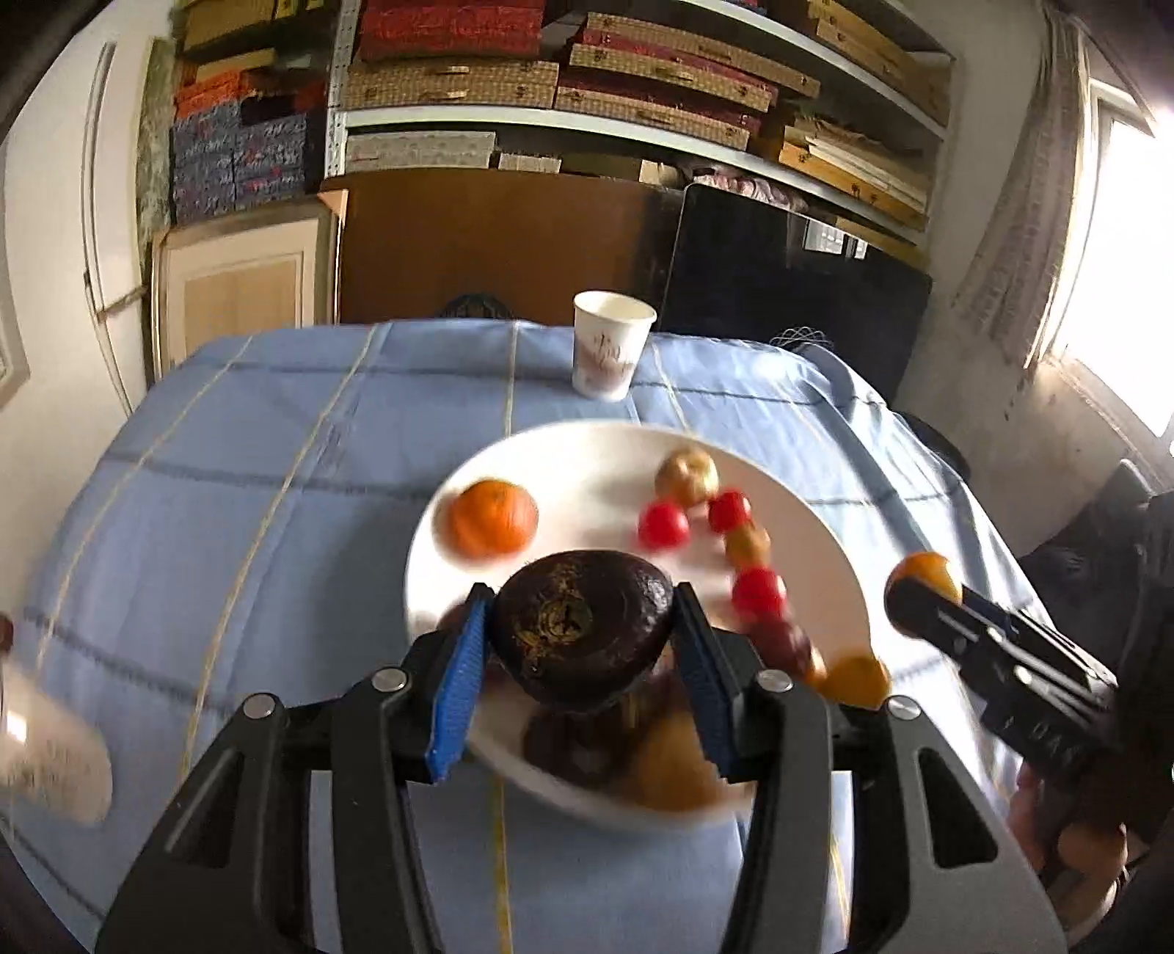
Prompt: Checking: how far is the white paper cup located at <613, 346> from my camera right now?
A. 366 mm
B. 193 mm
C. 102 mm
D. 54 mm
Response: A. 366 mm

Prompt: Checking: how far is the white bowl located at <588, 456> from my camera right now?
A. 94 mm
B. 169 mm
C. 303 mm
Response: C. 303 mm

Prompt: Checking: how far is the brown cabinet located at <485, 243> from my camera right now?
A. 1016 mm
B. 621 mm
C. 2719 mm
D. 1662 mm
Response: A. 1016 mm

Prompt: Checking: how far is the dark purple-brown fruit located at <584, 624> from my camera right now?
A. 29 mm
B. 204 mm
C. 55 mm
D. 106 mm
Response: D. 106 mm

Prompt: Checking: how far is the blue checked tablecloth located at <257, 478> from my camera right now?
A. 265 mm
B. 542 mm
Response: A. 265 mm

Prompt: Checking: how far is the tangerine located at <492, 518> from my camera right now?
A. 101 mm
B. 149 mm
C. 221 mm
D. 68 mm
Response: C. 221 mm

